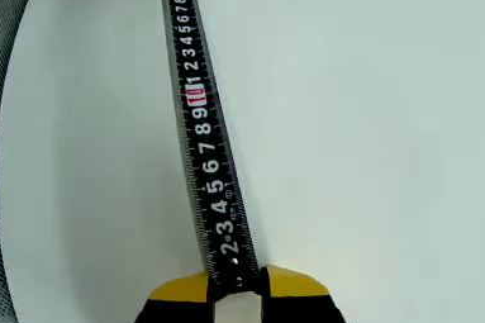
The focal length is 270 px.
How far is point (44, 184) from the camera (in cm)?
14.4
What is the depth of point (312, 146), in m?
0.14
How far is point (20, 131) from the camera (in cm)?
15.5
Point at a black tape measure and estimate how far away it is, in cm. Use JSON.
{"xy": [215, 199], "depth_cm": 12.2}
